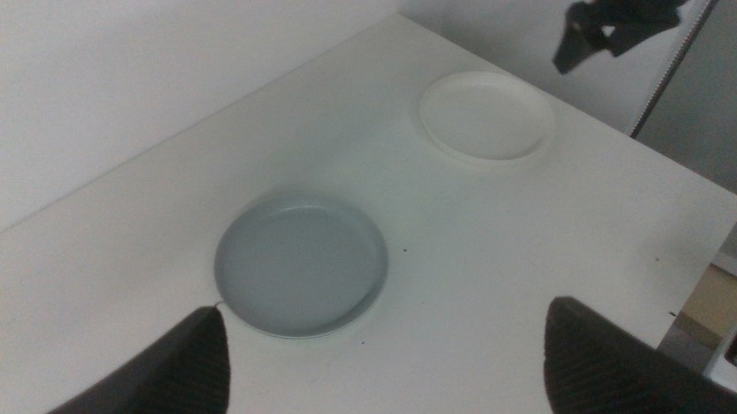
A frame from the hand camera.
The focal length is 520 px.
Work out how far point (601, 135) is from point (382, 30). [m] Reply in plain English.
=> Roughly 0.392 meters.
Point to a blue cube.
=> I don't see the blue cube anywhere in the frame.
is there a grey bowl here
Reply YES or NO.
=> YES.
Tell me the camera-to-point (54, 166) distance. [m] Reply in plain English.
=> Depth: 0.597 meters.
